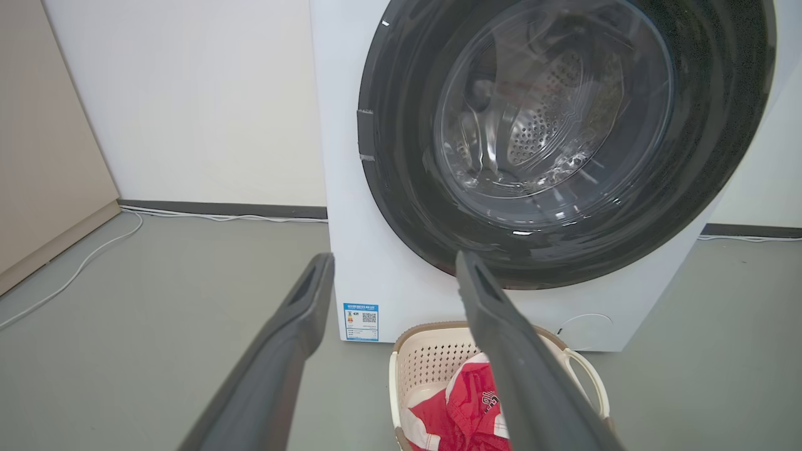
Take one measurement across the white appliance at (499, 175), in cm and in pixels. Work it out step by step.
Physical size ≈ 55.6 cm
Edges: (325, 175), (729, 175)
Size in pixels = 729 - 325 = 404 px
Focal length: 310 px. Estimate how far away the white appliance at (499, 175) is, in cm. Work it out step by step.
Distance = focal length · physical size / size in pixels = 310 · 55.6 / 404 = 42.7 cm
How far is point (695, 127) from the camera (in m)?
0.383
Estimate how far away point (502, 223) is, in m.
0.490
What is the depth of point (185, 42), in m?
0.826
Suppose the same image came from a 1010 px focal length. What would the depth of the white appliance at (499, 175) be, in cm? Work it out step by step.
Distance = focal length · physical size / size in pixels = 1010 · 55.6 / 404 = 139.0 cm
